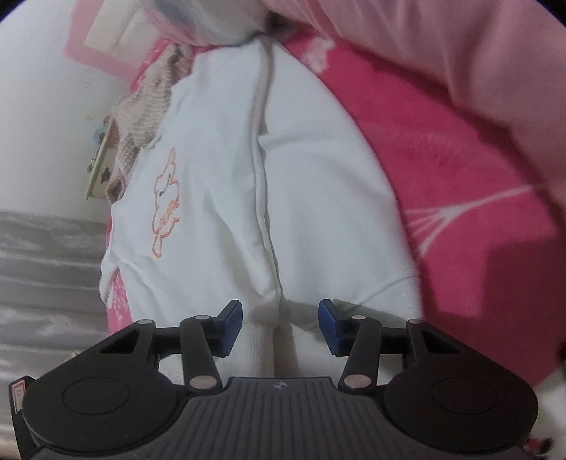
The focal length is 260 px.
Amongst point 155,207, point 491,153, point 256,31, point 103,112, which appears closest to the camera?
point 491,153

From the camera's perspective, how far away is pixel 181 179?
33.9 centimetres

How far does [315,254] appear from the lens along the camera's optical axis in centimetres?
17.2

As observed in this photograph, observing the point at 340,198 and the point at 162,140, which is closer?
the point at 340,198

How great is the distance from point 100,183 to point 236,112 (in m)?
1.463

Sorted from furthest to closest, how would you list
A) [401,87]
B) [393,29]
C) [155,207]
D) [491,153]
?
1. [155,207]
2. [401,87]
3. [491,153]
4. [393,29]

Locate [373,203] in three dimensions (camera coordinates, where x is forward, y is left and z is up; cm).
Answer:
(14.7, -5.3, 2.2)

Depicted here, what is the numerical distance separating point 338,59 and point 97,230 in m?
1.713

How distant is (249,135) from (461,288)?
0.684ft

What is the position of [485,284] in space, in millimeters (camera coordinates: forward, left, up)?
(107, -107, -23)

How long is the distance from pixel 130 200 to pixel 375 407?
0.631 meters

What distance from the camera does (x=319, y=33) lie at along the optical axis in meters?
0.197

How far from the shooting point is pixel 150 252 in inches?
15.19

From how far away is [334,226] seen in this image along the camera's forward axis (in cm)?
16.5

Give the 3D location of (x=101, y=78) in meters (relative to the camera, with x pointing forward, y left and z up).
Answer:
(1.016, 1.021, 0.922)

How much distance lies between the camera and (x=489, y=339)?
0.100m

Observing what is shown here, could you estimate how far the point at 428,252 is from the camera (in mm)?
133

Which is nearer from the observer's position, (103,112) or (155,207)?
(155,207)

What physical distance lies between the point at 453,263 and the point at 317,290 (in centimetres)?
8.7

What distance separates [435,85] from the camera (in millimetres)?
124

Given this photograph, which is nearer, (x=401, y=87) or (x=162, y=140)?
(x=401, y=87)

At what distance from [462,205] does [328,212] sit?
85 millimetres

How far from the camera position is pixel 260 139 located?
221mm
